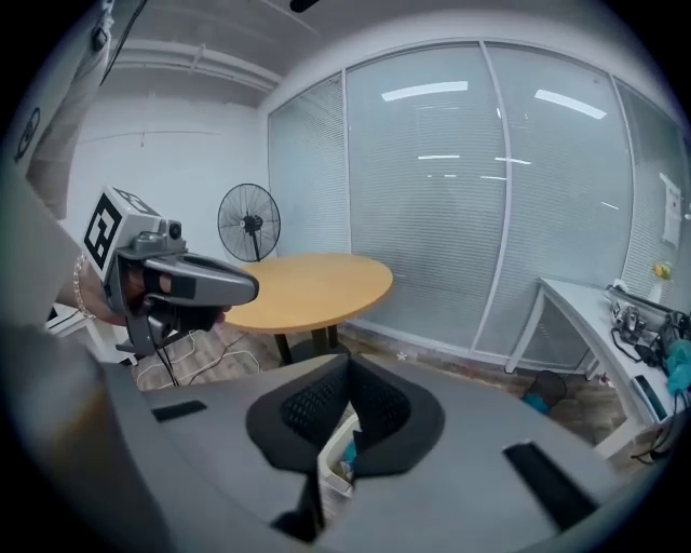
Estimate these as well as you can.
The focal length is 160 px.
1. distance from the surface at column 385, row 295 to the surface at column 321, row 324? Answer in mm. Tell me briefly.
That's roughly 301 mm.
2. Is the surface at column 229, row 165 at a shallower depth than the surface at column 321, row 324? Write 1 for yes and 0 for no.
0
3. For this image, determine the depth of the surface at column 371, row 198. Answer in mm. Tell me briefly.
About 1128 mm.
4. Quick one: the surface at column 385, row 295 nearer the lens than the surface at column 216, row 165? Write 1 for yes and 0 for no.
1
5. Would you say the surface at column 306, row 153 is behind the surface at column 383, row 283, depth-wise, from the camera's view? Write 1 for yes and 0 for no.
1
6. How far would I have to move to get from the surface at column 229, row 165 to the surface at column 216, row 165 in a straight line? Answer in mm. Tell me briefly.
Around 142 mm, point to point.
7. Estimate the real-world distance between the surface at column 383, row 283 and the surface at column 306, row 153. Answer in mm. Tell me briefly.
roughly 1385 mm
